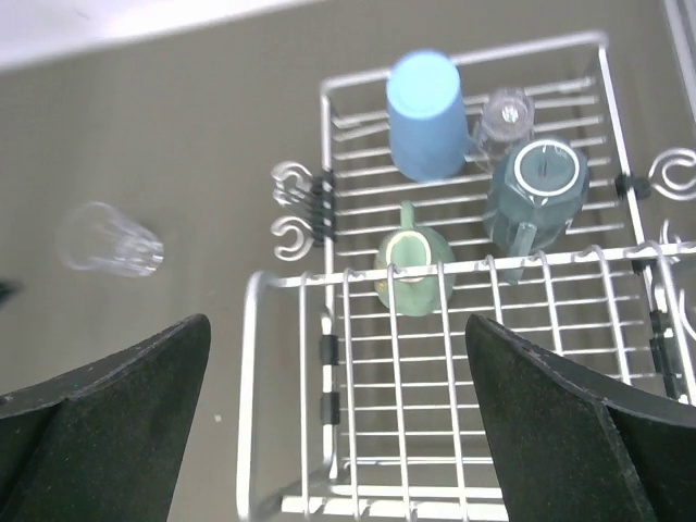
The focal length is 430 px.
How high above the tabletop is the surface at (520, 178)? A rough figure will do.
About 16 cm.
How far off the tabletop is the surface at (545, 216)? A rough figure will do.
About 14 cm.
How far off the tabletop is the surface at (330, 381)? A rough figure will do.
About 8 cm.
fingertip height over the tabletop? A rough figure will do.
About 34 cm.
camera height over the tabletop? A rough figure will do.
About 49 cm.
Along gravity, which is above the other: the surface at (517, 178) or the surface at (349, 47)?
The surface at (517, 178).
